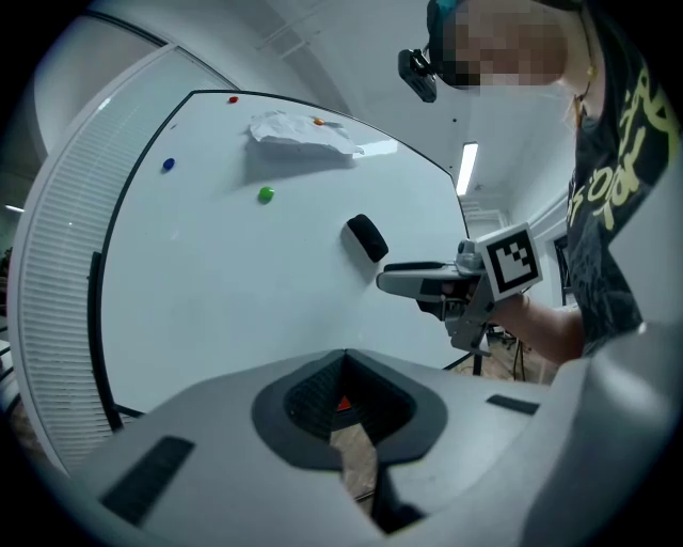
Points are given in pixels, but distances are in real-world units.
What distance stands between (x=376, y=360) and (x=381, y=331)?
0.858 feet

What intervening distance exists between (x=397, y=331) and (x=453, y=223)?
0.492 metres

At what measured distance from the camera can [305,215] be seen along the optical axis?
1.007ft

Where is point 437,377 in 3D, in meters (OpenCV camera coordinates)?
(0.048, 0.053, 0.065)

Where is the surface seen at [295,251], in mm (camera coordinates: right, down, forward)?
(-85, -36, 287)

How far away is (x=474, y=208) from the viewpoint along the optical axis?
105.04 inches

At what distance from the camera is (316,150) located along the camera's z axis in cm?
34.6

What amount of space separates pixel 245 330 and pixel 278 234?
0.575ft

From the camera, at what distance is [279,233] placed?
0.280 m

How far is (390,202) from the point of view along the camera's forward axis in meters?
0.411

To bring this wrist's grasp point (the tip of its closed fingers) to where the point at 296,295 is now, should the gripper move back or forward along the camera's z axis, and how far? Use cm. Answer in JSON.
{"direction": "forward", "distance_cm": 16.4}

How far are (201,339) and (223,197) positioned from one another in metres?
0.252

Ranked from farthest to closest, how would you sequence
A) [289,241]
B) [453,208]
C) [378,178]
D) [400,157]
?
[453,208]
[400,157]
[378,178]
[289,241]

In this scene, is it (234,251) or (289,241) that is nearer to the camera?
(234,251)

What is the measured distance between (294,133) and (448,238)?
23.02 inches

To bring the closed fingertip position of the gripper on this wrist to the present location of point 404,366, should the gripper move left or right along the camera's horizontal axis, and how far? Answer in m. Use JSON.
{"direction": "right", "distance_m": 0.028}

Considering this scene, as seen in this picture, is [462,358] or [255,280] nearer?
[255,280]

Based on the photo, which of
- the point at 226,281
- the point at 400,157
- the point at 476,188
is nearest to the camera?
the point at 226,281

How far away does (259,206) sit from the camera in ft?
0.894

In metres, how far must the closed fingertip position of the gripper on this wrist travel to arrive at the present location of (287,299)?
0.186

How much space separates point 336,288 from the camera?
1.005 ft

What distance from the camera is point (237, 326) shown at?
0.225 metres

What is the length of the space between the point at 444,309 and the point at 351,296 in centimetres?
18.2

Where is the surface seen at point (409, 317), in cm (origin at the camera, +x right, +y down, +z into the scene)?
(16.6, 11.4, 36.8)

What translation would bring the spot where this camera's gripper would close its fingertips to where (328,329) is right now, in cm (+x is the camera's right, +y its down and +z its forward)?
(-3.3, 5.4, 17.5)

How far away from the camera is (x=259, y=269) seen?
0.256m

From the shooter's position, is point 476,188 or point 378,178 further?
point 476,188
